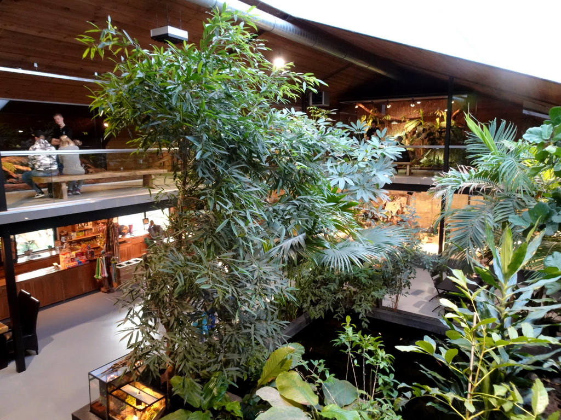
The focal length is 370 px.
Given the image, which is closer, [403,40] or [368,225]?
[403,40]

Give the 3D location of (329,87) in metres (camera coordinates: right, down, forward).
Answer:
(1.24, -3.10, 9.41)

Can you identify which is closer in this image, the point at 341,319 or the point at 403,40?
the point at 403,40

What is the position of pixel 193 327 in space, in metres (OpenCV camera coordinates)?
(-0.61, 0.82, 2.59)

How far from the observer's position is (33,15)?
4.23 meters

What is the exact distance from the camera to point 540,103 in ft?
19.4

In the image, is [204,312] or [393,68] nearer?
[204,312]

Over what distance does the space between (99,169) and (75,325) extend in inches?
105

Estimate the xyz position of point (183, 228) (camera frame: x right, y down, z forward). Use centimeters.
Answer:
(-71, 14, 272)

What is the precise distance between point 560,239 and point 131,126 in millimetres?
6481

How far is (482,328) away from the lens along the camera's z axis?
2078mm

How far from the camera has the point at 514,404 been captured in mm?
1882

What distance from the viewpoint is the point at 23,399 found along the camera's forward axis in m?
4.23

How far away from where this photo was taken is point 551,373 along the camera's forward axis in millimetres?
2689

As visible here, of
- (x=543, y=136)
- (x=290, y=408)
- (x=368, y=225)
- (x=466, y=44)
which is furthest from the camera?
(x=368, y=225)

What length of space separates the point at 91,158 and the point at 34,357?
9.46 feet

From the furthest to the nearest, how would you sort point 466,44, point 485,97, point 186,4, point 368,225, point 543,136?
1. point 485,97
2. point 368,225
3. point 186,4
4. point 466,44
5. point 543,136

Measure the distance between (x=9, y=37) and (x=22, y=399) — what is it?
4.26 m

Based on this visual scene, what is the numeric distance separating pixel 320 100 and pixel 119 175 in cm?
496

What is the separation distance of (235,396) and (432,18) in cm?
356

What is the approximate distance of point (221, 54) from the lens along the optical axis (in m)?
2.44

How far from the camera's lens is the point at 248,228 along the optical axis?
2.57 m

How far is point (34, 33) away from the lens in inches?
180
